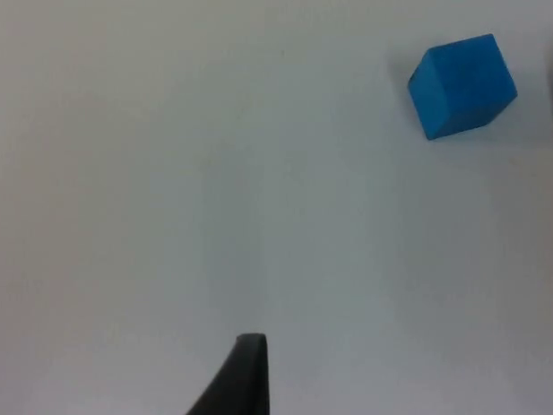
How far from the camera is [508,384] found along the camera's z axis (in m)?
0.365

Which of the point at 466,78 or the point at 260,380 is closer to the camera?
the point at 260,380

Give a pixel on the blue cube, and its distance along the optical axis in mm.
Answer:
(463, 86), 374 mm

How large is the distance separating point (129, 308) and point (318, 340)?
0.419 feet

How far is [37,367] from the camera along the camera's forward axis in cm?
35.2

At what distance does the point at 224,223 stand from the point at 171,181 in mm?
49

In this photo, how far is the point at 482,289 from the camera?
383 millimetres

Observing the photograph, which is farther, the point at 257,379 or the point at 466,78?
the point at 466,78

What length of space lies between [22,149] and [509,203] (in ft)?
1.157

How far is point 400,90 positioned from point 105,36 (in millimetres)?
230

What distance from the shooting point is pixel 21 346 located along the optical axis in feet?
1.167

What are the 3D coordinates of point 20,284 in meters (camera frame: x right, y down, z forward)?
(-0.169, 0.051, 0.368)

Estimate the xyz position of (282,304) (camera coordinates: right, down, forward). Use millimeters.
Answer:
(4, 66, 373)

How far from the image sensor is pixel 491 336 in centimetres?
37.4

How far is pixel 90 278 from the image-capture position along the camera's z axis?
0.371m

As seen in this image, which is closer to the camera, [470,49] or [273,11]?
[470,49]

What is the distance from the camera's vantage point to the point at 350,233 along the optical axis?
1.281 feet

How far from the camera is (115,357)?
1.170 ft
